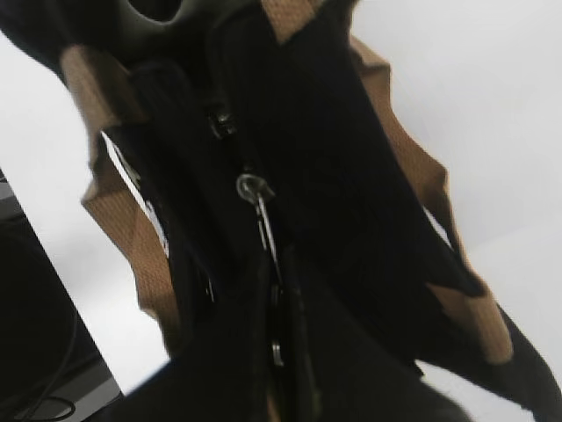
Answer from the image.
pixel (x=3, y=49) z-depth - 346 mm
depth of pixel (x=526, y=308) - 356 mm
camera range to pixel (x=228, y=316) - 84 mm
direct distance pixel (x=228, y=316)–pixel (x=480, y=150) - 328 mm
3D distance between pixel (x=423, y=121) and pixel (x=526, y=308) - 174 mm
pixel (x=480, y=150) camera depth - 356 mm
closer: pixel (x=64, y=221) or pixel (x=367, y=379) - pixel (x=367, y=379)
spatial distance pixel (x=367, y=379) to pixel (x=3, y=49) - 394 mm
